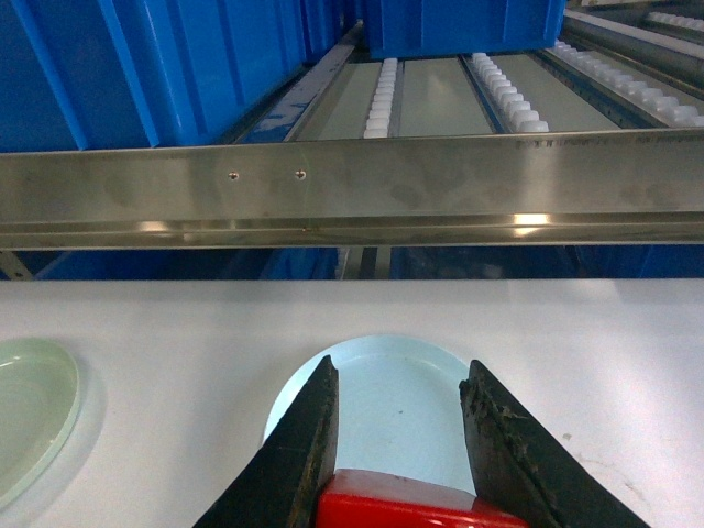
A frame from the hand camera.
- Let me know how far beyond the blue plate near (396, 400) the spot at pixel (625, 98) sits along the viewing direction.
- Around 14.9 centimetres deeper.
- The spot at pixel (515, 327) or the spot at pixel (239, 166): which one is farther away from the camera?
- It's the spot at pixel (515, 327).
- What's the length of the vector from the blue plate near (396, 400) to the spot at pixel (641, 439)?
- About 19.2 centimetres, straight-line.
